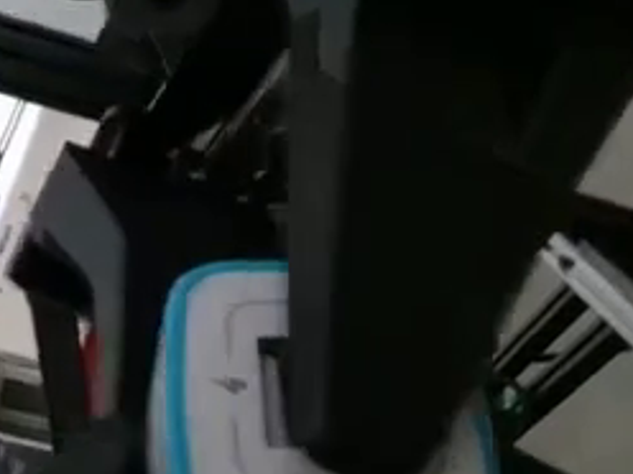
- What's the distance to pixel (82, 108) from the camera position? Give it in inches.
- 18.3 inches
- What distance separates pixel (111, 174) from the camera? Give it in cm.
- 15.4 centimetres
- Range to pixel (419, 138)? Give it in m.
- 0.083 metres
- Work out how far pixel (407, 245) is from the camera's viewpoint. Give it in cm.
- 7.9 centimetres
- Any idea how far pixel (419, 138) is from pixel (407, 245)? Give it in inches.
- 0.4 inches
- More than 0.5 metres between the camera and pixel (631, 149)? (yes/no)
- yes
